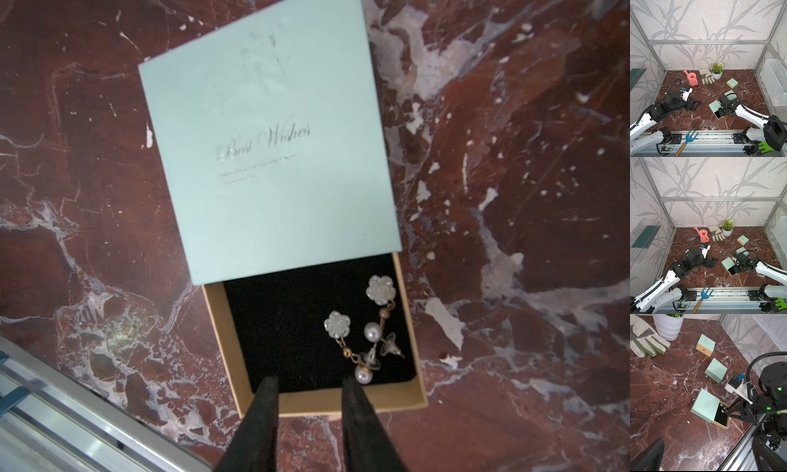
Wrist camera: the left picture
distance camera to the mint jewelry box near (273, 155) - 4 inches
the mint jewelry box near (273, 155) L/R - left
